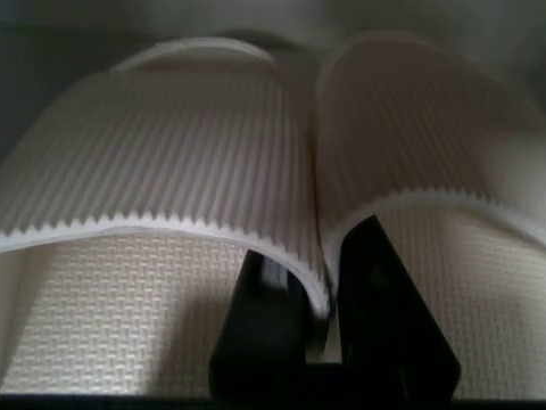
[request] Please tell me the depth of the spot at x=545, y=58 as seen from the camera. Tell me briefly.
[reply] The camera sees the spot at x=545, y=58 at a depth of 182mm.
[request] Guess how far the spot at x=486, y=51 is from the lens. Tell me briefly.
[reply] The spot at x=486, y=51 appears at a camera distance of 190mm.
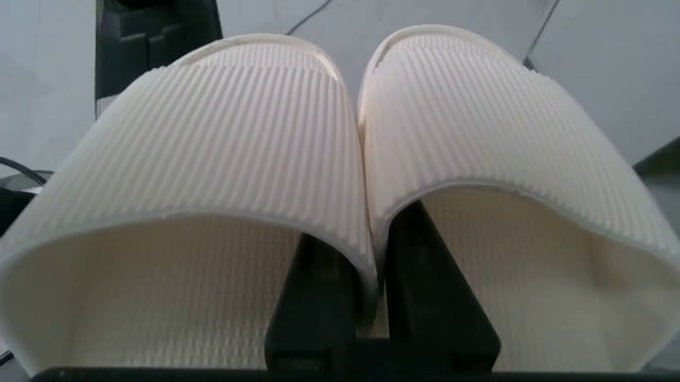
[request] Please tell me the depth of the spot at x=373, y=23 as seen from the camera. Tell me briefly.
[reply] The camera sees the spot at x=373, y=23 at a depth of 910mm.
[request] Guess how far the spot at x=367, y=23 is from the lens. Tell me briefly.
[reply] The spot at x=367, y=23 appears at a camera distance of 913mm.
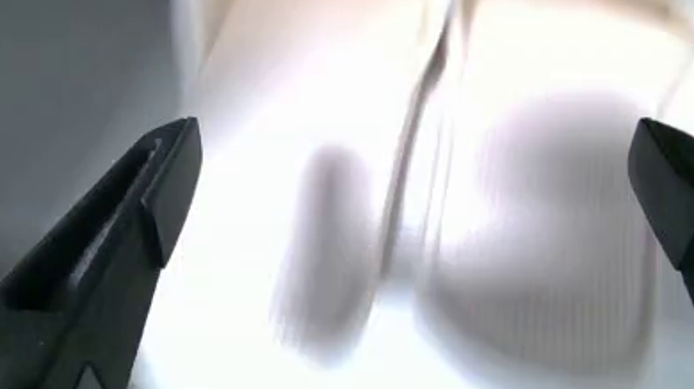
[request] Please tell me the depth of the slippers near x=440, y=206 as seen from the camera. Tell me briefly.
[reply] The camera sees the slippers near x=440, y=206 at a depth of 178mm.
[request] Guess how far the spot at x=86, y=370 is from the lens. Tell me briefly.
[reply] The spot at x=86, y=370 appears at a camera distance of 83mm.
